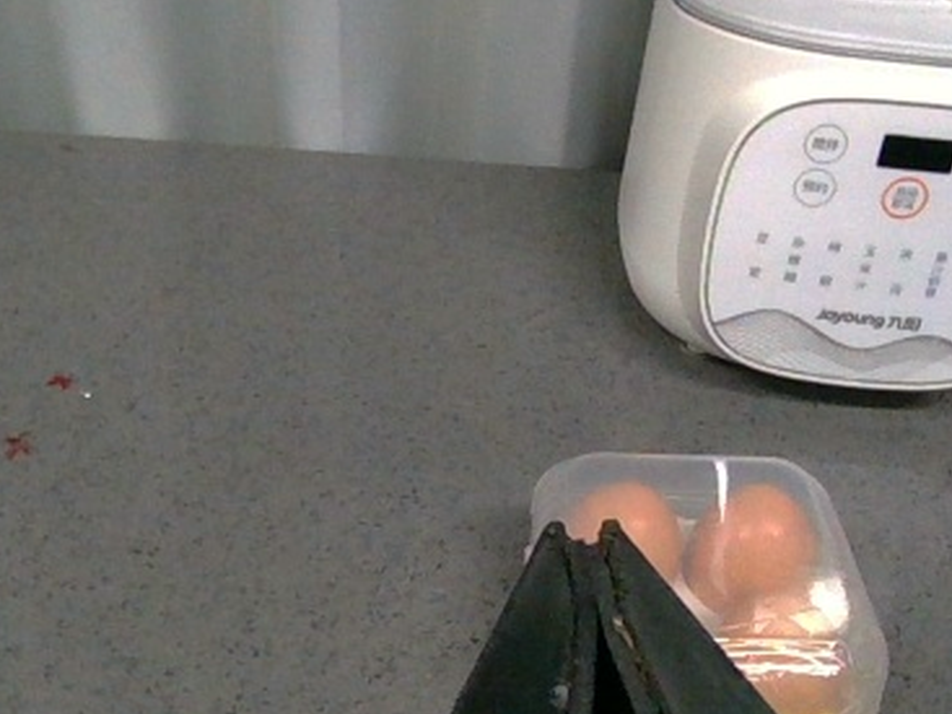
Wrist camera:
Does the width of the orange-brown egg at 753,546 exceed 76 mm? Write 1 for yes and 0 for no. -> 0
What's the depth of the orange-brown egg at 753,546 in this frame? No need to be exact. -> Around 12 in
